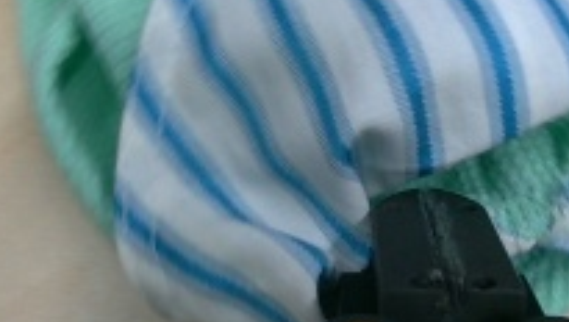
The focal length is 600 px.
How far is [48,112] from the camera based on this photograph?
11.6 centimetres

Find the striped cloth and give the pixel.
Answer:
(451, 23)

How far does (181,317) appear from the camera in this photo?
0.10 m

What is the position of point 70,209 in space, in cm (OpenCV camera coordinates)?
(-4.3, 1.0, 12.9)

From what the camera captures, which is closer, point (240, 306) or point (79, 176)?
point (240, 306)

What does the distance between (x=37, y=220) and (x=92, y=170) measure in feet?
0.07

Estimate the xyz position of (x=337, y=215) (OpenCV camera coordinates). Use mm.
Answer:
(8, 8, 90)

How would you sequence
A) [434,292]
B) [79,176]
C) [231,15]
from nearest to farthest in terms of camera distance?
[434,292]
[231,15]
[79,176]

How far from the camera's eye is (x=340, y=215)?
90 mm

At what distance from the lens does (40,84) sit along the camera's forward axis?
12.1 cm

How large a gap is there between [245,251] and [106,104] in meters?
0.04

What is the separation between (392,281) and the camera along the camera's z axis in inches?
2.93

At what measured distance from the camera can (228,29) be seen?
9.3cm

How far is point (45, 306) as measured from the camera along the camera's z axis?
0.12m

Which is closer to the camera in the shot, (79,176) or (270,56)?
(270,56)

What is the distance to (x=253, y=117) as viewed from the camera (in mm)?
91

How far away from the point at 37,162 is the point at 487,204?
0.09 m

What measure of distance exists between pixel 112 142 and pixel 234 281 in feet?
0.12
